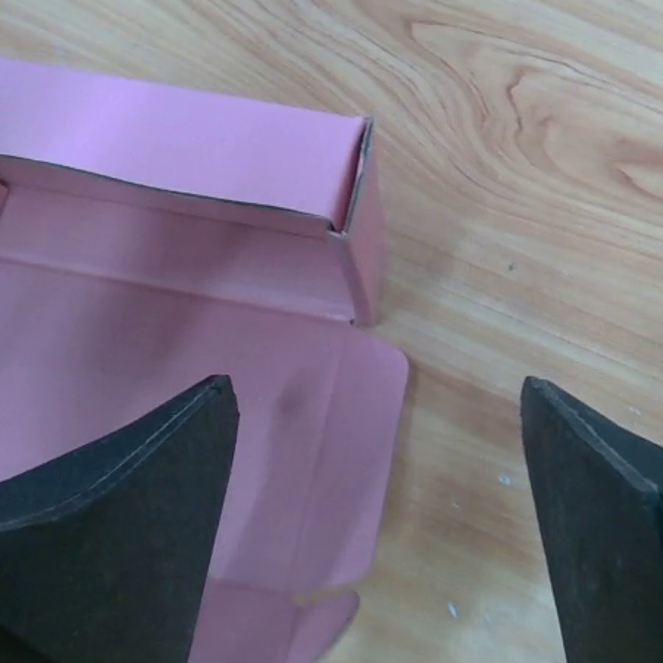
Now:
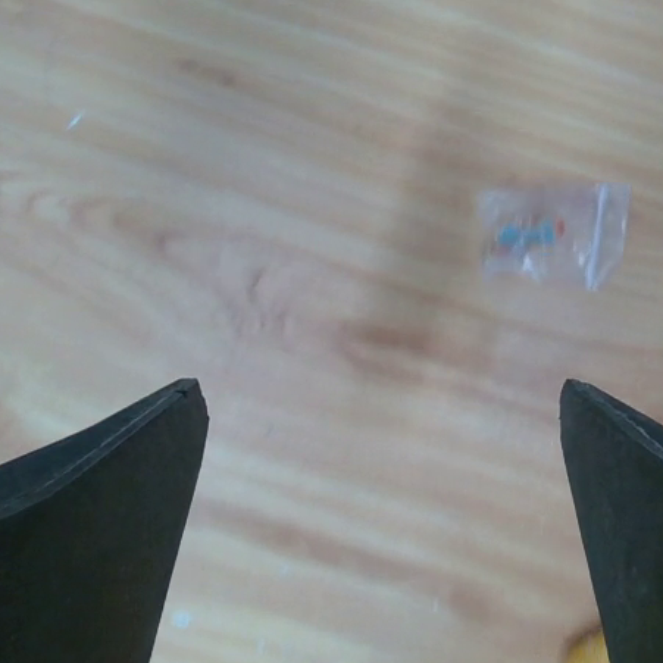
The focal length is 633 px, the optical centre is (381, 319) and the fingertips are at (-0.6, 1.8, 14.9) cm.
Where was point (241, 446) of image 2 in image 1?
[473, 283]
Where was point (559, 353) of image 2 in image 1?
out of view
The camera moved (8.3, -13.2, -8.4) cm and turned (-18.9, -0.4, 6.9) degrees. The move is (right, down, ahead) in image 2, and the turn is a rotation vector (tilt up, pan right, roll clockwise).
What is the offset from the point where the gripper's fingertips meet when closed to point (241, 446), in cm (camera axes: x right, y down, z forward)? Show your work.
In image 1: (473, 283)
Lens distortion: small
With the camera's turn undone = (473, 283) rotated by (18.9, 0.4, -6.9) degrees = (466, 49)
Parallax in y = 49 - 446 = -397 px
Pixels from centre = 49 - 319 = -270 px
Depth = (focal length · move down - pixels from centre · move ahead) / parallax = (633 · (-13.2) - (-270) · (-8.4)) / (-397) = (-8355.6 - 2268) / (-397) = -10623.6 / (-397) = 26.8 cm
Right of the camera = (x - centre x) · depth / focal length = (241 - 381) · 26.8 / 633 = -5.9 cm
Down from the camera = (y - centre y) · depth / focal length = (446 - 319) · 26.8 / 633 = 5.4 cm
From the fingertips = (right, down, depth) - fingertips = (-5.9, 5.4, 26.8) - (-0.6, 1.8, 14.9) = (-5.3, 3.6, 11.9) cm
Is that point where the fingertips would close? no
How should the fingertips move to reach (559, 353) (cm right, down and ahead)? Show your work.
In image 1: out of view, so can't triangulate
Estimated depth ≈ 25.7 cm
Right of the camera = (x - centre x) · depth / focal length = (559 - 381) · 25.7 / 633 = 7.2 cm
Down from the camera = (y - centre y) · depth / focal length = (353 - 319) · 25.7 / 633 = 1.4 cm
From the fingertips = (right, down, depth) - fingertips = (7.2, 1.4, 25.7) - (-0.6, 1.8, 14.9) = (7.8, -0.4, 10.8) cm
Is that point where the fingertips would close? no
